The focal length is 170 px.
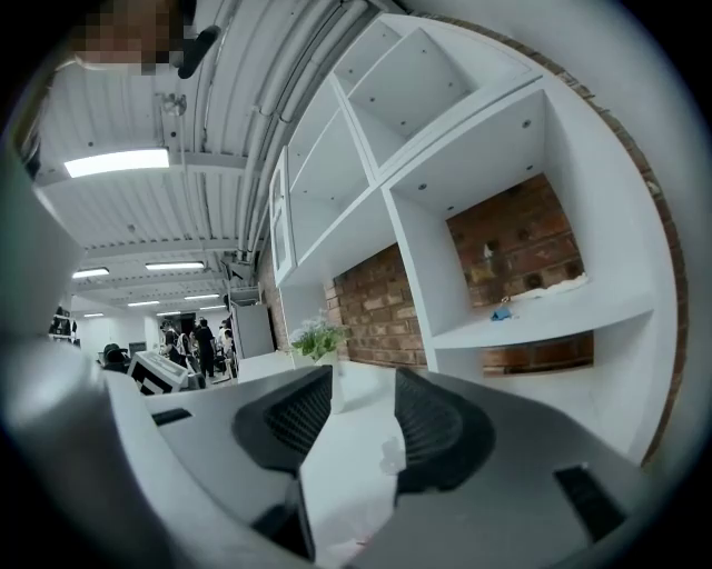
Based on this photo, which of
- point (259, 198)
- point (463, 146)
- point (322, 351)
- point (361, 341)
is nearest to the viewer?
point (463, 146)

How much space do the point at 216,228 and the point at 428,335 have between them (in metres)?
3.44

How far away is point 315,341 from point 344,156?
2.004ft

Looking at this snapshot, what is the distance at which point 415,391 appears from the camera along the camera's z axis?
85 millimetres

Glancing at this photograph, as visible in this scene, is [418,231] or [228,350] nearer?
[418,231]

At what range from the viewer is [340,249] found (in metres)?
0.49

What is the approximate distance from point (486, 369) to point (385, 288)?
440 mm

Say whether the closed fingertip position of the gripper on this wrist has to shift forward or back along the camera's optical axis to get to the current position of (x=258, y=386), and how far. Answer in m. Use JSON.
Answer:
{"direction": "back", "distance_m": 0.038}

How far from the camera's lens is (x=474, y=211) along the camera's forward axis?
38.0 centimetres

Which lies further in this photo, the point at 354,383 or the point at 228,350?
the point at 228,350

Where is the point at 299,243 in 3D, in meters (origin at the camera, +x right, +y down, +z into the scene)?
(-0.218, -0.144, 0.577)

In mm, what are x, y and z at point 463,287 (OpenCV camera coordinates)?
(217, 8, 319)

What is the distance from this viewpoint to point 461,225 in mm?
415

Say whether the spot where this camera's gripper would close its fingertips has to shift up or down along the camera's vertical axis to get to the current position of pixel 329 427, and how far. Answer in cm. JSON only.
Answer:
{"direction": "down", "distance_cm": 35.3}

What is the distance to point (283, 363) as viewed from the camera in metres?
1.34

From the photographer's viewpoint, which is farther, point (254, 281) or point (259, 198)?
point (254, 281)

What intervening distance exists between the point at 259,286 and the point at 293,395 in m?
3.56

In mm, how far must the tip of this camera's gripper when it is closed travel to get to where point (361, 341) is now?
731

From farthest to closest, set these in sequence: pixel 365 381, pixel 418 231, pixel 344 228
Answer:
pixel 365 381, pixel 344 228, pixel 418 231

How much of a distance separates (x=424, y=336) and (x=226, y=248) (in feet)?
11.86

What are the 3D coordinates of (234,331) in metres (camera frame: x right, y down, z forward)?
(-1.954, 0.749, 2.186)

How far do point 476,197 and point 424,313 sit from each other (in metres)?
0.28

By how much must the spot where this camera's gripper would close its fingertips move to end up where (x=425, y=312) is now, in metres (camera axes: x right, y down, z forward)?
(0.092, -0.015, 0.101)

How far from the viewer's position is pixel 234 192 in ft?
5.74

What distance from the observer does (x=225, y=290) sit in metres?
4.29

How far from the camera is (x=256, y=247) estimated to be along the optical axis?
2.67 meters

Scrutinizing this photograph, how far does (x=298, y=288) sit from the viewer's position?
0.81m
